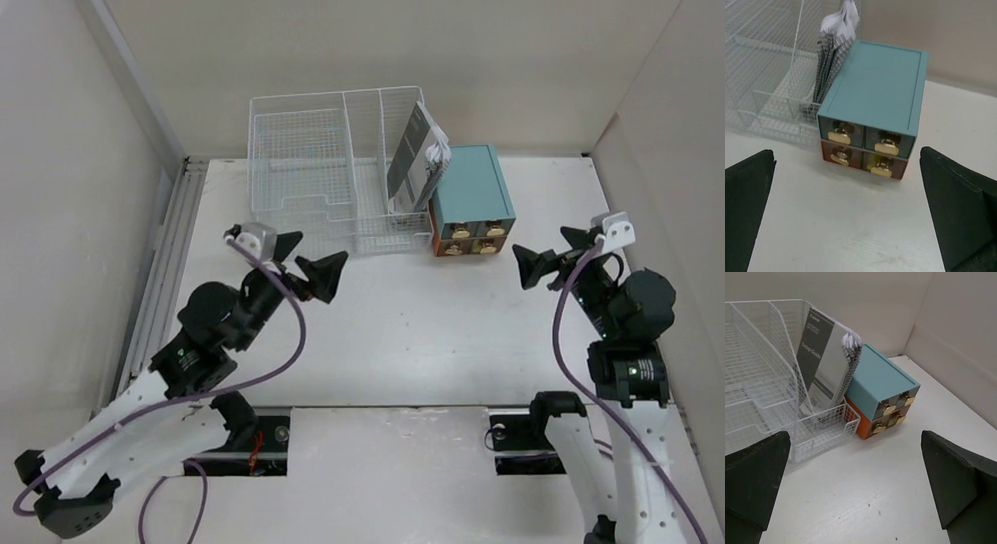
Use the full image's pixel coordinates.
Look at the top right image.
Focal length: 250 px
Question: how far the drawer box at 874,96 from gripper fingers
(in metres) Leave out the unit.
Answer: 0.299

